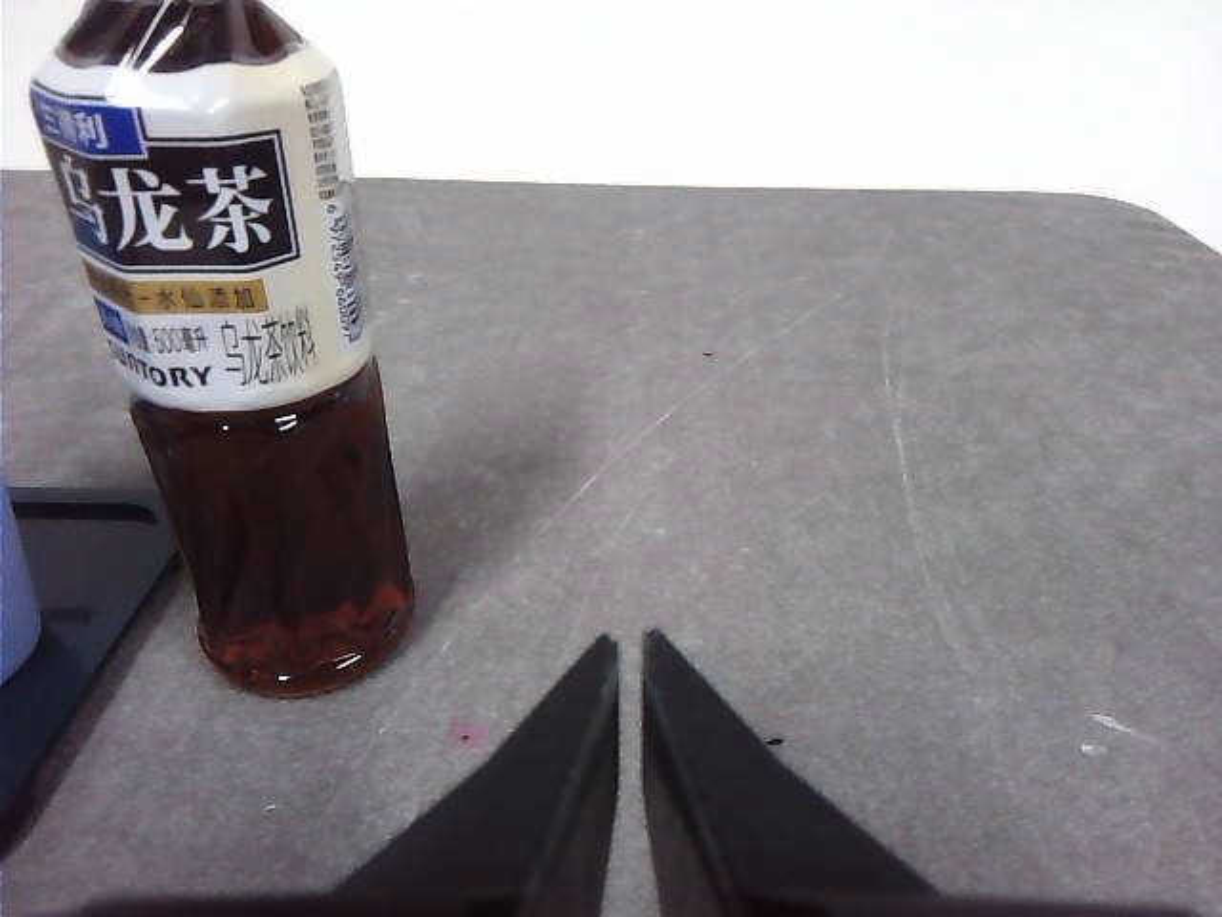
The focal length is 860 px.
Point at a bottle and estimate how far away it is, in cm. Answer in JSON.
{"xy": [188, 115], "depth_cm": 16.9}
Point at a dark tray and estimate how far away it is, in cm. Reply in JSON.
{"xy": [100, 545], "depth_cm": 30.5}
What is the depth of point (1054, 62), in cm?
63.6
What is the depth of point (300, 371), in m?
0.205
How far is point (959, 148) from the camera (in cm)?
67.4
